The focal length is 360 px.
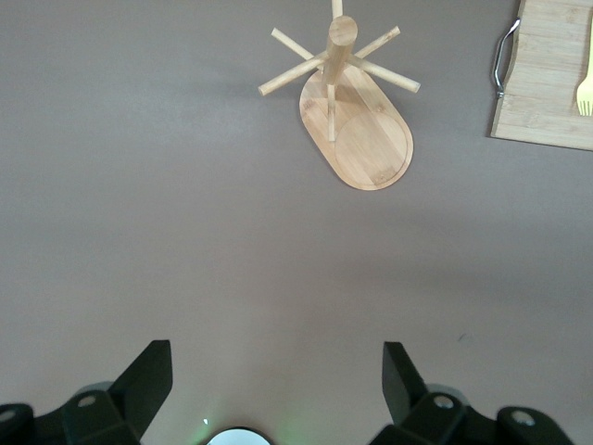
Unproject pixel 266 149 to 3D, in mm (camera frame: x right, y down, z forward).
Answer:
(-56, -130, 608)

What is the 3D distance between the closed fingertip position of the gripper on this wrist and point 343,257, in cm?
48.3

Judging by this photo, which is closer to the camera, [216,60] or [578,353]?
[216,60]

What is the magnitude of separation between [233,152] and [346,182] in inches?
7.74

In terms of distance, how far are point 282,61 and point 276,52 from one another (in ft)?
0.055

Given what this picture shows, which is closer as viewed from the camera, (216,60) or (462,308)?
(216,60)

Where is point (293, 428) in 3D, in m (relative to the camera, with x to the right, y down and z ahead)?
(-0.012, 0.402, 0.709)

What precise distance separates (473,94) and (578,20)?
0.172m

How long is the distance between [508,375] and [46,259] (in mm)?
888

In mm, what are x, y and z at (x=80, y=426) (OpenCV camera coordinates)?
(-59, 54, 96)

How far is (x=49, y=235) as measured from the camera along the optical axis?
64.8 cm

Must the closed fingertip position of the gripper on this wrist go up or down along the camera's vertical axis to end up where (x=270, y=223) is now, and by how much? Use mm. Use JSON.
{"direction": "up", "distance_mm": 67}

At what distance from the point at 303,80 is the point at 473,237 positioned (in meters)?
0.396

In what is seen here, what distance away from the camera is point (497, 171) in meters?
0.603

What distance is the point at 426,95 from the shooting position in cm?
58.4

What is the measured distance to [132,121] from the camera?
60.6cm

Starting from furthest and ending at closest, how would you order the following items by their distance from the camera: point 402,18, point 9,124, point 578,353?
point 578,353, point 9,124, point 402,18

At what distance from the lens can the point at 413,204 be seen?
0.618 metres

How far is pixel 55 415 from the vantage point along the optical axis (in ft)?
0.350

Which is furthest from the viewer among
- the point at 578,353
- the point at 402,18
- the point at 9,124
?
the point at 578,353

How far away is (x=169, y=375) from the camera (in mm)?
154

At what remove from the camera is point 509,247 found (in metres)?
0.627

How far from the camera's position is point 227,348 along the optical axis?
68.0cm

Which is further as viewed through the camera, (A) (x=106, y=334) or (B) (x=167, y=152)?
(A) (x=106, y=334)

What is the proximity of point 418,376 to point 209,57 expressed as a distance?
59.7cm

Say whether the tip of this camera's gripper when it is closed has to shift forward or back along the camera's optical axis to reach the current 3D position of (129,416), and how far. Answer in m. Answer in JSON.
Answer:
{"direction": "back", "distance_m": 0.048}

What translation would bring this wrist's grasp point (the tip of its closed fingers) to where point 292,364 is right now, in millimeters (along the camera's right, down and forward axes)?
(-3, 201, 518)
